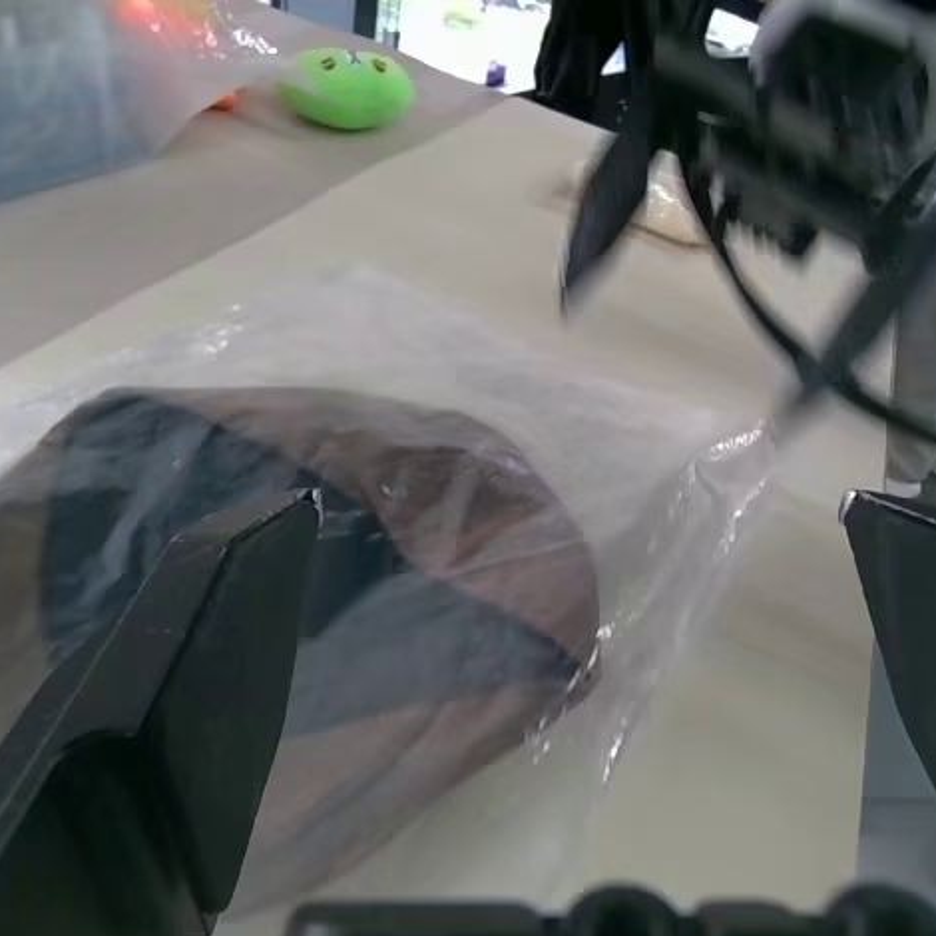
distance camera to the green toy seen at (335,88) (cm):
55
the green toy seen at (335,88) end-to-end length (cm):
10
